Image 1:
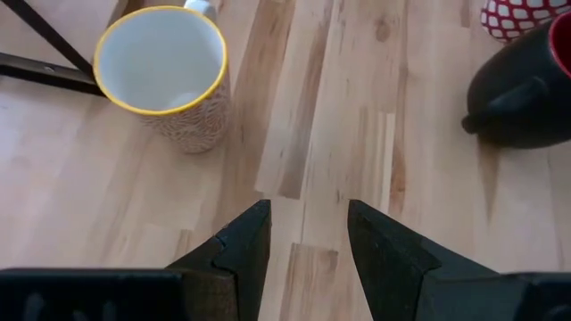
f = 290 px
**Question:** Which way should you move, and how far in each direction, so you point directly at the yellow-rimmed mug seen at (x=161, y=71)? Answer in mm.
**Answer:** left 120 millimeters; up 45 millimeters

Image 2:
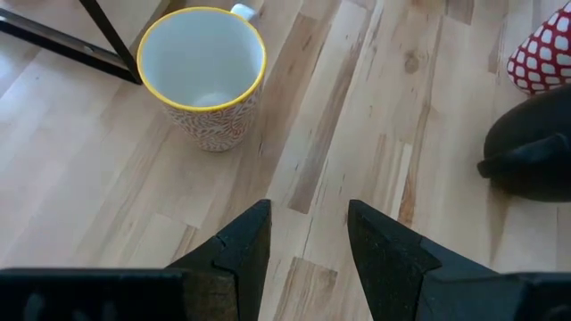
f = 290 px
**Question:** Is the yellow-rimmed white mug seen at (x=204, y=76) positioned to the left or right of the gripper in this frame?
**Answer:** left

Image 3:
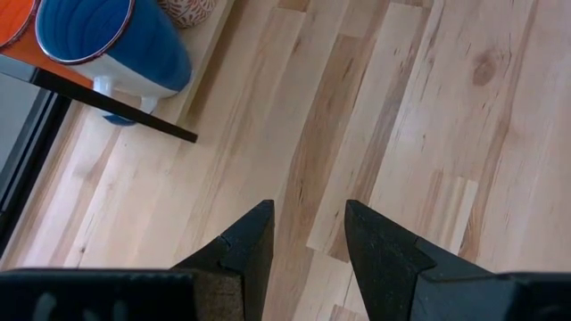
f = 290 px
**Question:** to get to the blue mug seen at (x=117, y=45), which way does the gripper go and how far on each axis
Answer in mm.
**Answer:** left 130 millimeters; up 65 millimeters; forward 120 millimeters

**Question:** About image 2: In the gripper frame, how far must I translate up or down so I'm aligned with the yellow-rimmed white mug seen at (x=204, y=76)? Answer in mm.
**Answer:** up 39 millimeters

